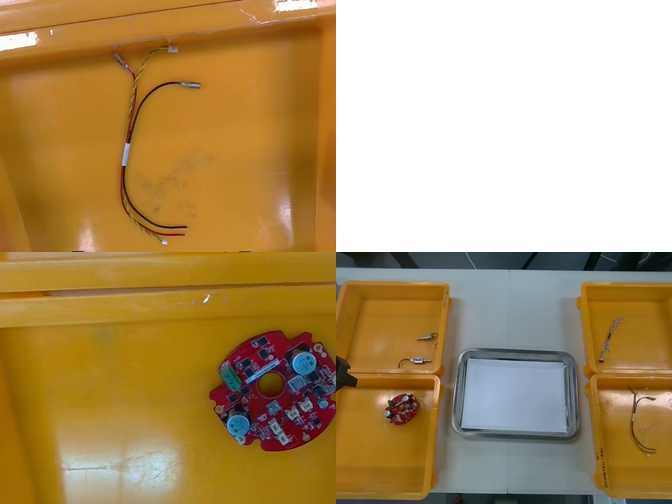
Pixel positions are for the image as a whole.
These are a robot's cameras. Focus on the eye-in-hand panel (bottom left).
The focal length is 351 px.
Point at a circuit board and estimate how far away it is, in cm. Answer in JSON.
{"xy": [274, 390], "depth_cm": 26.2}
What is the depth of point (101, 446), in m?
0.278
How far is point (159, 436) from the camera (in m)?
0.277
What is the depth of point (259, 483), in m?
0.296
